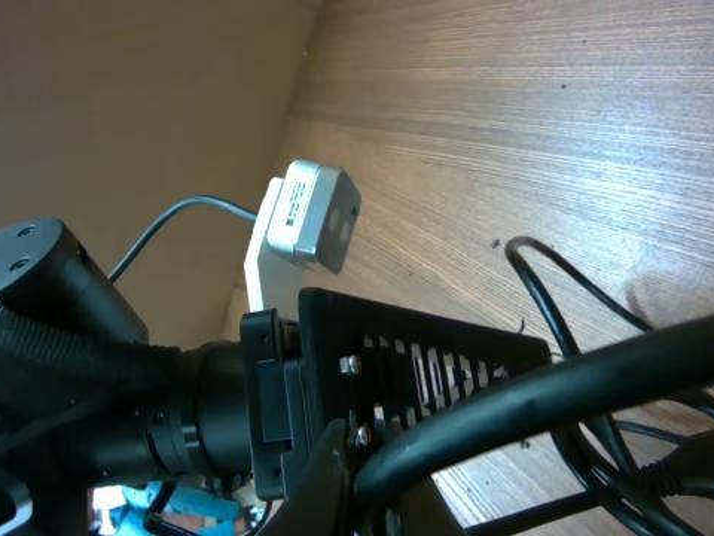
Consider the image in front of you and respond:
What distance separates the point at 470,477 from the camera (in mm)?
385

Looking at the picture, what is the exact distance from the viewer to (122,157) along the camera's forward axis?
27.58 inches

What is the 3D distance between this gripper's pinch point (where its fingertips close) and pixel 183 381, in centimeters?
12.2

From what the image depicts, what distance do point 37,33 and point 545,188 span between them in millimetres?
637

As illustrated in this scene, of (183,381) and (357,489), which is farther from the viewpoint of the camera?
(183,381)

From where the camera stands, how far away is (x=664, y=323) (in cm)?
28.4

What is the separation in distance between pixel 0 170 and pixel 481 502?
2.296 ft

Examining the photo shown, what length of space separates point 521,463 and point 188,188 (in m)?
0.62

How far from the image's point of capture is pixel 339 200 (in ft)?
0.69

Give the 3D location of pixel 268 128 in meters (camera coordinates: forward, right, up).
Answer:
(0.783, -0.142, 0.225)

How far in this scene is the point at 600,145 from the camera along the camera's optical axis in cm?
33.4

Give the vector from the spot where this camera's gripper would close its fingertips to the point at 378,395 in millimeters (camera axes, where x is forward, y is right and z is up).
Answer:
(52, 5, -4)

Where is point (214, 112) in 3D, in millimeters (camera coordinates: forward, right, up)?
(736, -215, 236)

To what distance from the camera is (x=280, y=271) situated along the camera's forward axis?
0.20 meters

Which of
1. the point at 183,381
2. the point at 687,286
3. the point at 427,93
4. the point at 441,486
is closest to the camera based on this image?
the point at 183,381

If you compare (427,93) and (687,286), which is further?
(427,93)

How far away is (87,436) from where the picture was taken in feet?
0.65

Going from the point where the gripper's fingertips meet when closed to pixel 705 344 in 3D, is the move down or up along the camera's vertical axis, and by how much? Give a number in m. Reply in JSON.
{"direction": "up", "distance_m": 0.027}

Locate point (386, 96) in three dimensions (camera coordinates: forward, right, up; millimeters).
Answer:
(561, 34, 200)

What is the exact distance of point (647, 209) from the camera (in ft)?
0.99

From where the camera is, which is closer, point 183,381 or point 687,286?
point 183,381

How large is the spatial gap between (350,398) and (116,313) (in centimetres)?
10.7

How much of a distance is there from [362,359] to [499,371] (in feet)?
0.15

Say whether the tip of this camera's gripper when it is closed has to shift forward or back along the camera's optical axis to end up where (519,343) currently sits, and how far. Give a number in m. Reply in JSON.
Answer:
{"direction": "forward", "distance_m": 0.062}

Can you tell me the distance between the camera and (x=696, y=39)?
29.1 cm

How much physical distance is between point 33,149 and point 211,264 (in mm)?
300

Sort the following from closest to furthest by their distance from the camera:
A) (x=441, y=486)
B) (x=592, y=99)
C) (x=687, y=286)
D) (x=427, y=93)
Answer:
(x=687, y=286), (x=592, y=99), (x=441, y=486), (x=427, y=93)
